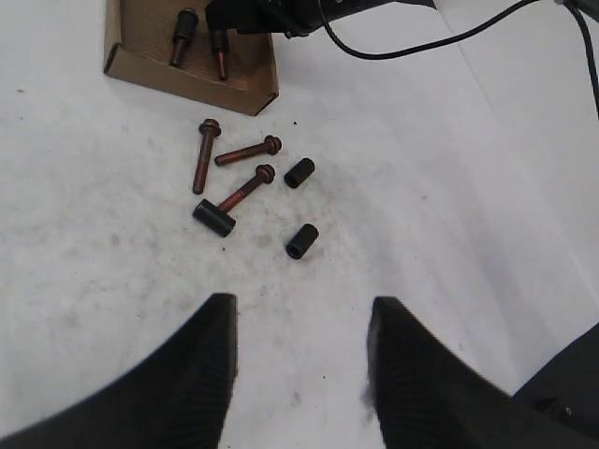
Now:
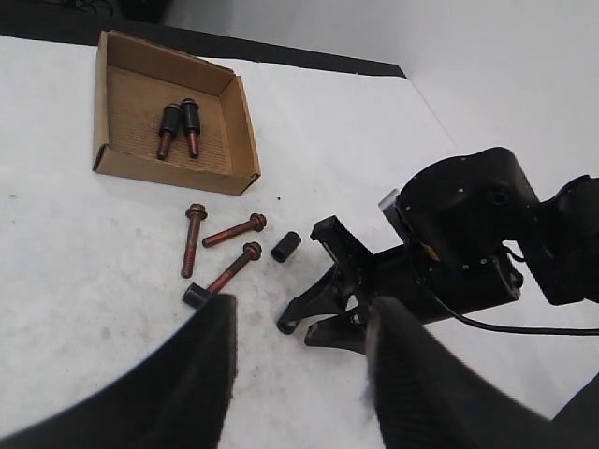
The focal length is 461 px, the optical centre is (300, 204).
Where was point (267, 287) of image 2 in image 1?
[278, 211]
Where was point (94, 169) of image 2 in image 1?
[106, 71]
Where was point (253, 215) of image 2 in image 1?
[268, 137]
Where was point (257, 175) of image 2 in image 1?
[275, 95]
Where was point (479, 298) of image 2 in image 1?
moved
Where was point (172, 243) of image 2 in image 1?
[184, 157]
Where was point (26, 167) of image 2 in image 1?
[33, 62]
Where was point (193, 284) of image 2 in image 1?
[204, 200]
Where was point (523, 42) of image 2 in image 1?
out of view
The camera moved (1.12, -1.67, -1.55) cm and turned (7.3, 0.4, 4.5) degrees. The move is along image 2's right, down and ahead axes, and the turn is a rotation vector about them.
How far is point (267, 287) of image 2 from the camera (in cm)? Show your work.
Same point in image 1: (278, 211)
Lens distortion: small
Without the rotation = (278, 211) rotated by (-7.3, -0.4, -4.5) degrees = (277, 272)
Parallax in y = 272 − 287 = -15 px
Pixels from centre = 272 − 204 = 68 px
Depth = (focal length × move down − pixels from centre × move ahead) / parallax = (461 × (-1.67) − 68 × (-1.55)) / (-15) = (-769.87 − (-105.4)) / (-15) = -664.47 / (-15) = 44.3 cm
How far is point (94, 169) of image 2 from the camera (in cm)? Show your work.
Same point in image 1: (106, 71)
Lens distortion: small
Without the rotation = (106, 71) rotated by (-7.3, -0.4, -4.5) degrees = (100, 148)
Parallax in y = 148 − 169 = -21 px
Pixels from centre = 148 − 204 = -56 px
Depth = (focal length × move down − pixels from centre × move ahead) / parallax = (461 × (-1.67) − (-56) × (-1.55)) / (-21) = (-769.87 − 86.8) / (-21) = -856.67 / (-21) = 40.8 cm
